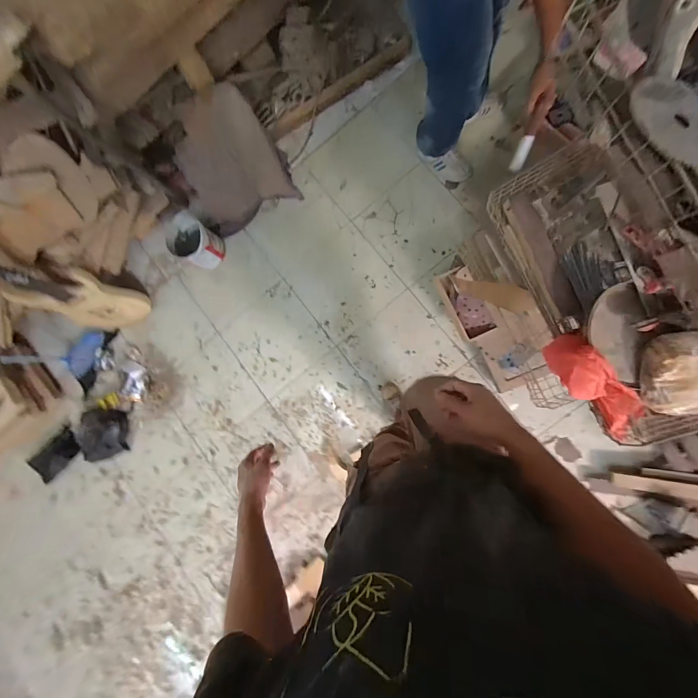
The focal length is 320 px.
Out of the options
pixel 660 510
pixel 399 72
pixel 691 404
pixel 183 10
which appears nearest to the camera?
pixel 691 404

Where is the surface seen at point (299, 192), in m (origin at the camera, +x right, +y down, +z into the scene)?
(-0.222, -0.702, 1.426)

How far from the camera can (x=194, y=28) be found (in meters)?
1.068

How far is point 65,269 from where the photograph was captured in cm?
122.1

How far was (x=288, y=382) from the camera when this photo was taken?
4.596 feet

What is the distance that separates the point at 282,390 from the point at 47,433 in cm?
112.0

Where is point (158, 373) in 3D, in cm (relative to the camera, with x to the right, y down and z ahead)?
(-87.7, 11.1, 146.4)

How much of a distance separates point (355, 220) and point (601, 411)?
45.73 inches

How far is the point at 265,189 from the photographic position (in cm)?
142.9

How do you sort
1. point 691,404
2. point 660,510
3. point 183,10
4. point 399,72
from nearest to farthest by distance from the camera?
point 691,404, point 183,10, point 660,510, point 399,72

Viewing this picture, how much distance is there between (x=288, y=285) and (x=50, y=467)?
1.316 meters

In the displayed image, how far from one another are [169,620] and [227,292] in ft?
4.708

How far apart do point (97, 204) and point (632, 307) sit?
5.302 feet

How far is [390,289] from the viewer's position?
1.358 metres

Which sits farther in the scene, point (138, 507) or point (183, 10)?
point (138, 507)

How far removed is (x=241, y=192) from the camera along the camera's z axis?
4.665ft

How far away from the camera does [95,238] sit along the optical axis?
1.244 m

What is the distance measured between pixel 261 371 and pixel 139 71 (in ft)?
3.647

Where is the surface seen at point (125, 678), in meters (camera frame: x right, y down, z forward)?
(-0.961, 1.419, 1.372)

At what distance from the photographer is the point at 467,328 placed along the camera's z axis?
1.197 metres

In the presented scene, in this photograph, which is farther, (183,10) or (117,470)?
(117,470)

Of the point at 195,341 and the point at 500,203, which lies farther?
the point at 195,341

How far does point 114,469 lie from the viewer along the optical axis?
4.714 feet
